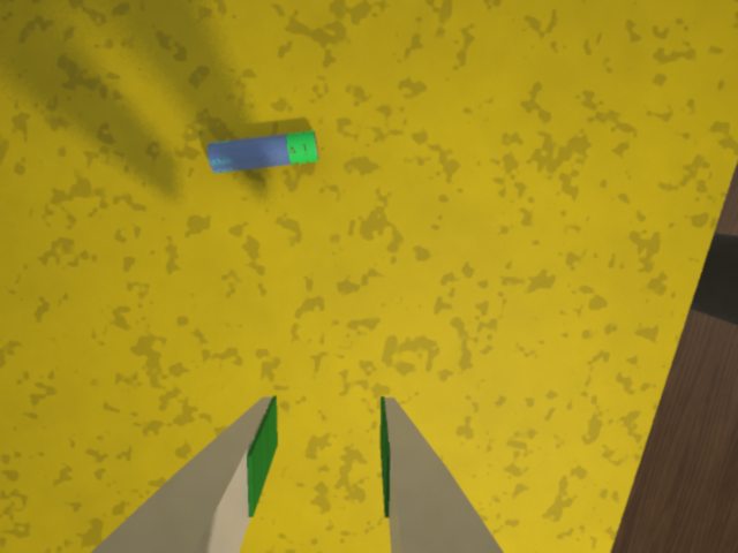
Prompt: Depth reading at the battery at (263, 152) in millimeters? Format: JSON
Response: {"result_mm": 229}

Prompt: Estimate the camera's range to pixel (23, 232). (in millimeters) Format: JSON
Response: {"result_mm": 247}

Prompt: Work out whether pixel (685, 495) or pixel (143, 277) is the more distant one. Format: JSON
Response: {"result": "pixel (685, 495)"}

